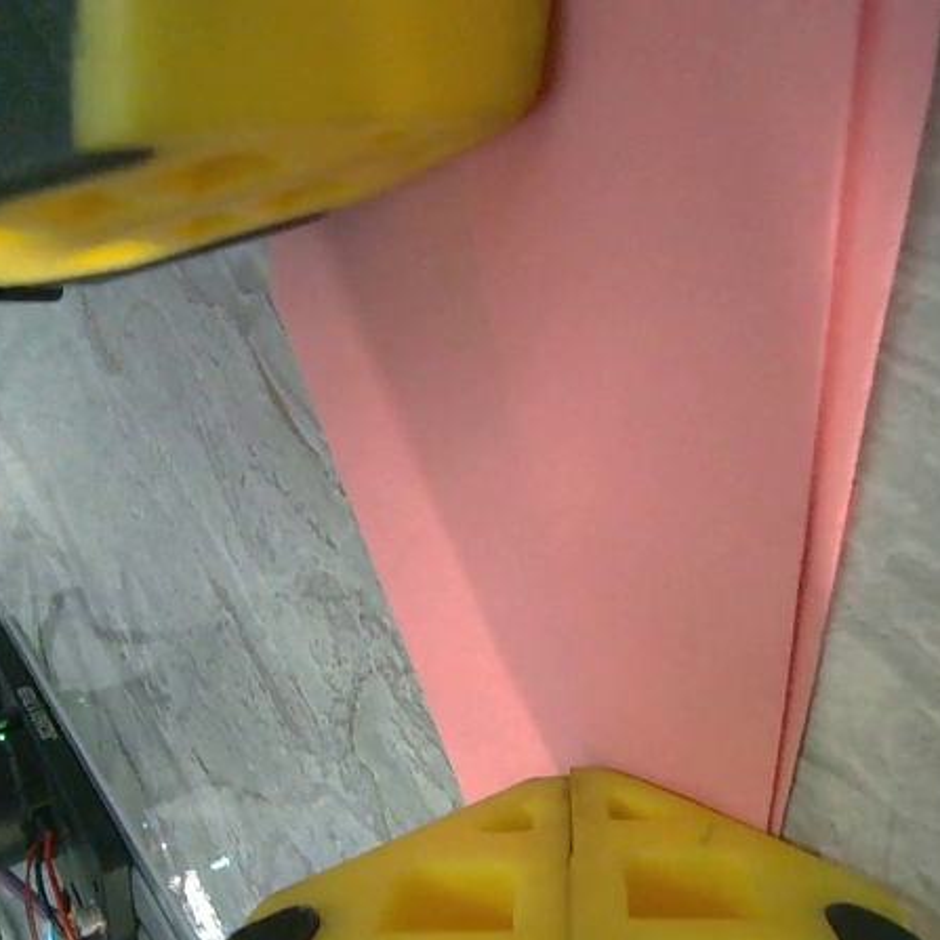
| the pink paper at (564, 345) separation from fingertips (centimeters) | 5.3 |
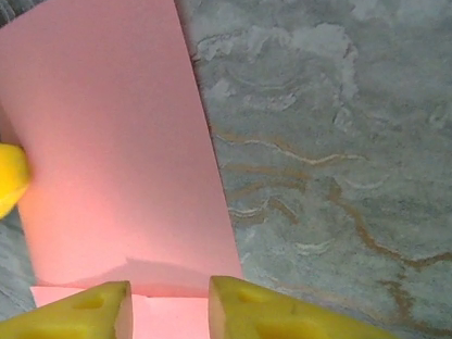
| the paper at (91, 75) separation from fingertips (centimeters) | 7.7 |
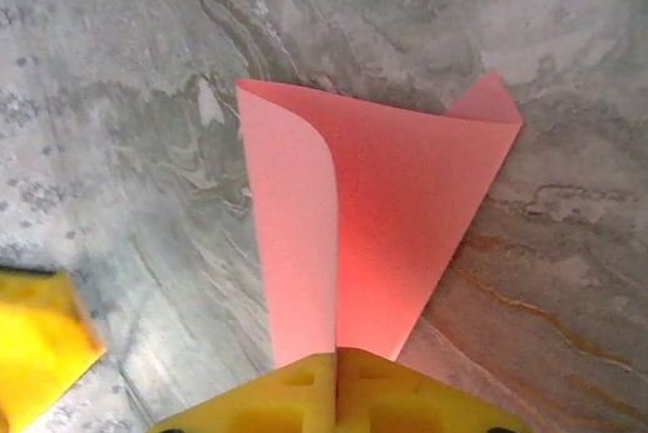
| the paper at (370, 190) separation from fingertips (centimeters) | 4.0 |
